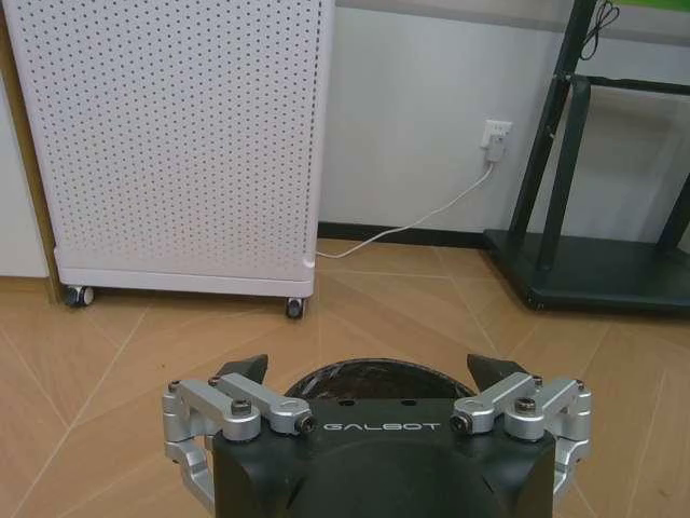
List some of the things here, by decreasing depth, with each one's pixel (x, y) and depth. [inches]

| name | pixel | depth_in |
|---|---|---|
| white wall outlet | [496, 127] | 52.4 |
| white power plug | [496, 147] | 52.4 |
| black metal stand | [550, 269] | 47.1 |
| white pegboard rack | [178, 142] | 32.2 |

